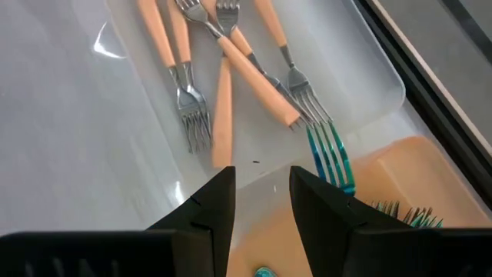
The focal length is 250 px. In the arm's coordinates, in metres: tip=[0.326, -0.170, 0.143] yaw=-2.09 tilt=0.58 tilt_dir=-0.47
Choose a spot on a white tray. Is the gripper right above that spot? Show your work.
White tray: pixel (339, 55)
Going straight down, the gripper lands at: (260, 188)
Offset right in the image ~ 0.083 m
Offset up in the image ~ 0.134 m
Image right, in the arm's axes = (cos(yaw), sin(yaw)) = (cos(-2.09), sin(-2.09)) = (-0.496, -0.868)
Image up, in the arm's axes = (-sin(yaw), cos(yaw)) = (0.868, -0.496)
Move = offset right * image right + offset up * image up = 0.083 * (-0.496, -0.868) + 0.134 * (0.868, -0.496) = (0.075, -0.139) m
Target = tip + move = (0.326, -0.170) + (0.075, -0.139) = (0.401, -0.309) m
Distance to move = sqrt(0.075**2 + (-0.139)**2) = 0.158 m
Lined up (within 0.02 m)? 0.158 >= 0.02, so no
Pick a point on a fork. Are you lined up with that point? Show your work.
Fork: pixel (286, 114)
Going straight down, the gripper lands at: (260, 188)
Offset right in the image ~ 0.024 m
Offset up in the image ~ 0.068 m
Image right, in the arm's axes = (cos(yaw), sin(yaw)) = (cos(-2.09), sin(-2.09)) = (-0.496, -0.868)
Image up, in the arm's axes = (-sin(yaw), cos(yaw)) = (0.868, -0.496)
Move = offset right * image right + offset up * image up = 0.024 * (-0.496, -0.868) + 0.068 * (0.868, -0.496) = (0.047, -0.055) m
Target = tip + move = (0.326, -0.170) + (0.047, -0.055) = (0.373, -0.225) m
Distance to move = sqrt(0.047**2 + (-0.055)**2) = 0.072 m
Lined up (within 0.02 m)? 0.072 >= 0.02, so no
